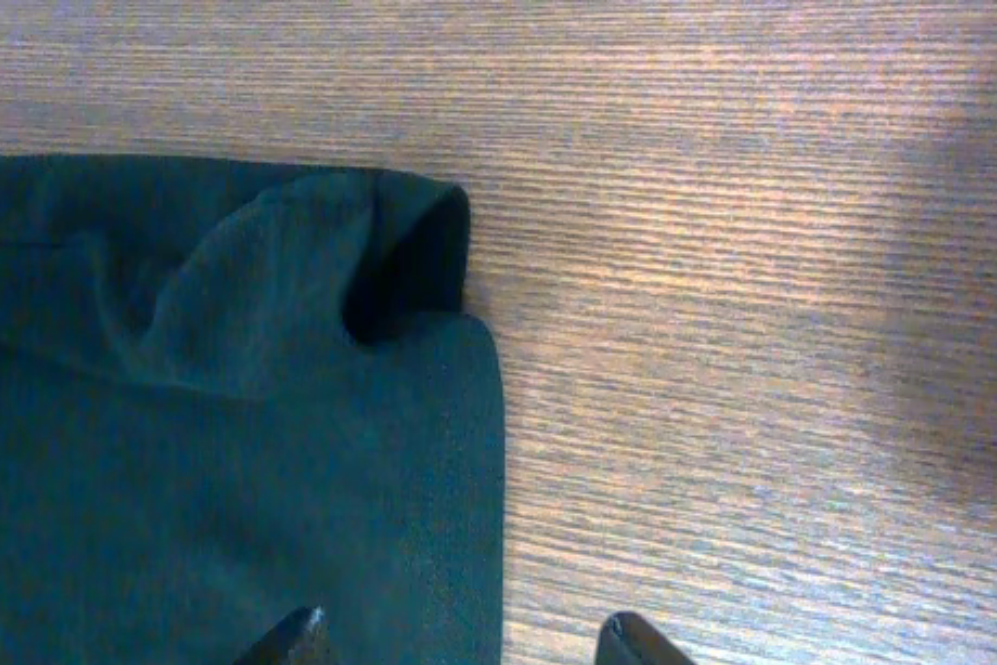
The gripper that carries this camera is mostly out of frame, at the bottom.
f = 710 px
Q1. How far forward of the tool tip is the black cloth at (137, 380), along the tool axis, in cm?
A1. 12.0

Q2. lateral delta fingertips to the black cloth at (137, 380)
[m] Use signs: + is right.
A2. -0.098

